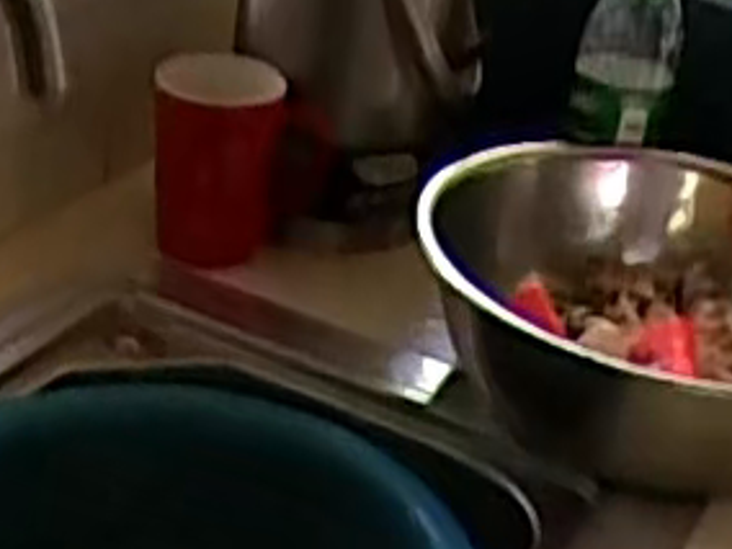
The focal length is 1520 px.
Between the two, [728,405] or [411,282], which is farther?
[411,282]

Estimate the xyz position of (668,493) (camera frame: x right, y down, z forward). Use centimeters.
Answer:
(16.1, 11.8, 83.2)

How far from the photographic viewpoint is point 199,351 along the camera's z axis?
0.899 meters

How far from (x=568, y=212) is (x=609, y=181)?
0.107 feet

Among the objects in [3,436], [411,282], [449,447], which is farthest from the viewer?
[411,282]

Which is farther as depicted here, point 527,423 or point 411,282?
point 411,282

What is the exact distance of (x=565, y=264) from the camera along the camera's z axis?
38.95 inches

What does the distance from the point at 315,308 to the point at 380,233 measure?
0.076 meters

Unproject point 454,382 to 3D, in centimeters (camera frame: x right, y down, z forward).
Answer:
(5.2, 6.4, 90.8)

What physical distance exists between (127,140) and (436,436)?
0.335 meters

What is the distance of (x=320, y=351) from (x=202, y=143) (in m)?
0.159

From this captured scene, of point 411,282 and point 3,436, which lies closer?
point 3,436

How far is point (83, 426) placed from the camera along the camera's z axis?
0.770 metres

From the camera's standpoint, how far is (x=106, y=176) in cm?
106.6

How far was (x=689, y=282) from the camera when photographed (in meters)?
0.977

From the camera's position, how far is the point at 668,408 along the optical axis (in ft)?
2.530

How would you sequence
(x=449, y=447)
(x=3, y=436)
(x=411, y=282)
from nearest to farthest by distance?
1. (x=3, y=436)
2. (x=449, y=447)
3. (x=411, y=282)

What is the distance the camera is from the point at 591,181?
0.988 meters

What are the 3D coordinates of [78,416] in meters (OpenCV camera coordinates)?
(-0.148, 0.073, 0.771)

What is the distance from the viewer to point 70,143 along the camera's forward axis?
1036 millimetres

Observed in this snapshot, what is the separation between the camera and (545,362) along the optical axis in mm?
770

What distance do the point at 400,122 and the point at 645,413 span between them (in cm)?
30.4

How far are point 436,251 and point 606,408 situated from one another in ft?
0.390
